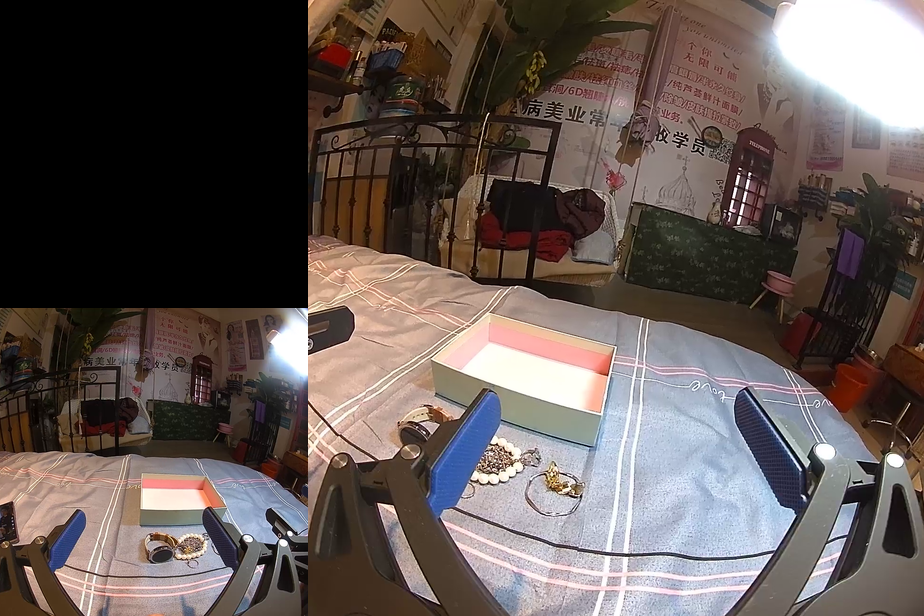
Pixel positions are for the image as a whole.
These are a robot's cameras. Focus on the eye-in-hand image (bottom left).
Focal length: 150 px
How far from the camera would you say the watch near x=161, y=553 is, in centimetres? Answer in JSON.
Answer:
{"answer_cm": 20.5}
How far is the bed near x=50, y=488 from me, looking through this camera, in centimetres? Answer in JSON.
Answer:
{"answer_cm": 37.7}
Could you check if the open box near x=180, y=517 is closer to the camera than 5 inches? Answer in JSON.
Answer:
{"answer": false}
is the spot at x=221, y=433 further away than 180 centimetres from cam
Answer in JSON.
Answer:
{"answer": true}
